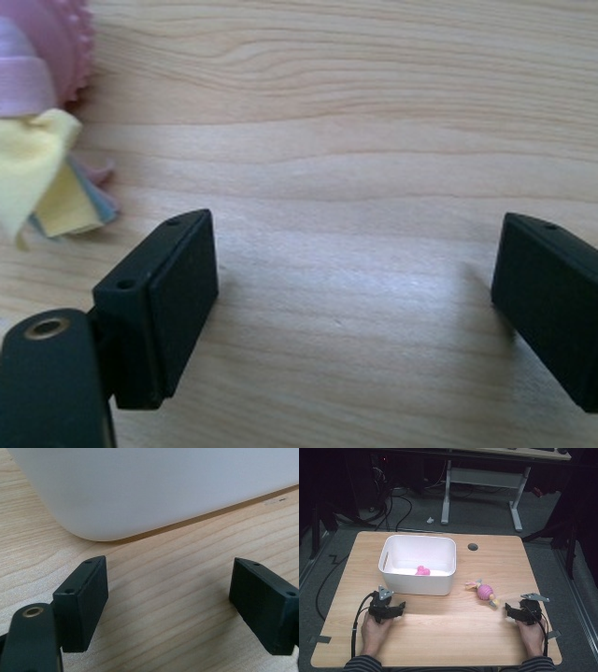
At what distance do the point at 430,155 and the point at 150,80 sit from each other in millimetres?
96

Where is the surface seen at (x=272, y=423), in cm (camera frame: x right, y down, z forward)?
(-0.6, 4.4, 9.0)

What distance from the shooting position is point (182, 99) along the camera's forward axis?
0.135 meters

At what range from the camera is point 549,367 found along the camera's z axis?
7.2 centimetres

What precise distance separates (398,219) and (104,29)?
0.427 feet

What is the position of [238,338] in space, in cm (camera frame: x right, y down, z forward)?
(-1.4, 2.8, 9.9)

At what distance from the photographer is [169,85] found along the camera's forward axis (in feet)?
0.456

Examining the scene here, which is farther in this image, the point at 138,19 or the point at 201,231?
the point at 138,19

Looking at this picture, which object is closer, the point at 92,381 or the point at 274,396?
the point at 92,381

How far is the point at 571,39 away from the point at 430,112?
6.7cm

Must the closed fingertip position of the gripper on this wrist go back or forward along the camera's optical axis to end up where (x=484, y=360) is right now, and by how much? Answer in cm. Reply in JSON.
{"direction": "back", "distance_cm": 1.9}

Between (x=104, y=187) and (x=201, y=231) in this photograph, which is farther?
(x=104, y=187)

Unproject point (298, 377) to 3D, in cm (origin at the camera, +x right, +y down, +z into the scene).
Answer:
(0.0, 3.6, 9.4)

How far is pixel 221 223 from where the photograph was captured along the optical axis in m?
0.113

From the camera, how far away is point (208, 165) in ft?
0.402

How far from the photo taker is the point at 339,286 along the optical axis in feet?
0.339

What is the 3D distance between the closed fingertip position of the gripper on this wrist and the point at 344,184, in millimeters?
19

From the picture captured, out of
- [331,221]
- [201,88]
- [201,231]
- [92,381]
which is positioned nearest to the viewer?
[92,381]

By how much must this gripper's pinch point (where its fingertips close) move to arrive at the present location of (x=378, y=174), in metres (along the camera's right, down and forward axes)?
(0.008, -0.021, 0.007)

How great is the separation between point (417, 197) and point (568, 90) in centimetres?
7.1

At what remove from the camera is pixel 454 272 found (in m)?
0.104

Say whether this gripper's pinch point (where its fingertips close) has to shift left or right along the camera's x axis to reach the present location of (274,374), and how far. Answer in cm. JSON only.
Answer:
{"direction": "left", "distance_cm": 2.1}

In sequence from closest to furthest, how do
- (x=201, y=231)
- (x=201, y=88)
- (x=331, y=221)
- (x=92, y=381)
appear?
(x=92, y=381) < (x=201, y=231) < (x=331, y=221) < (x=201, y=88)

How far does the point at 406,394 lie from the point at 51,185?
3.60 inches

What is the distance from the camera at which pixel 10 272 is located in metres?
0.109

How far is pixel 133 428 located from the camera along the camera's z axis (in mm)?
90

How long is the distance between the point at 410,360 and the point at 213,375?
4.6 centimetres
